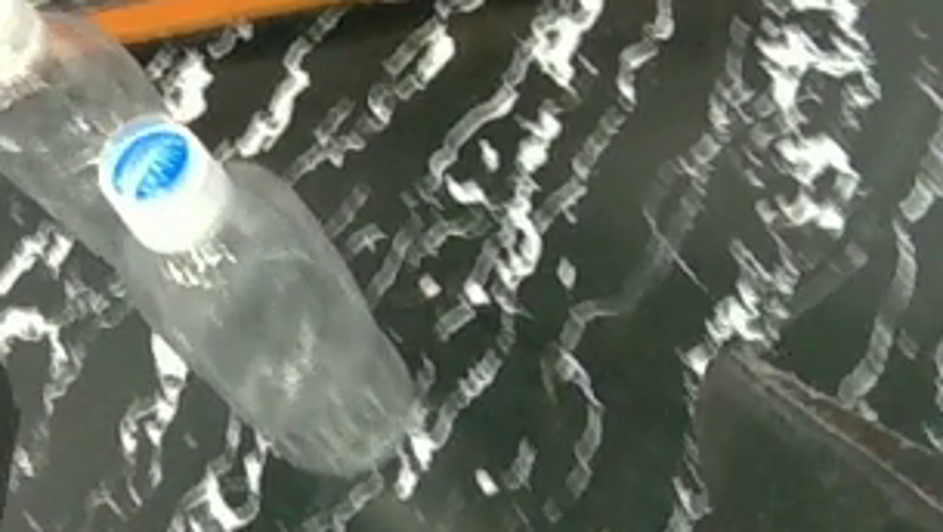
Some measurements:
Query: To be horizontally centred in the wrist-camera photo, does the bottle near (239, 279) need to move right or left?
Result: right
Query: Hey, how would you shift the white cap near (165, 180) so it ends up where the bottle near (239, 279) is? Use the camera's left/right, up/down and forward/back. I need it in m.
Result: right by 0.017 meters, down by 0.028 meters, forward by 0.033 meters
Query: if the fingers only open to 0.05 meters, is the white cap near (165, 180) too wide for them? Return a boolean.
Result: false
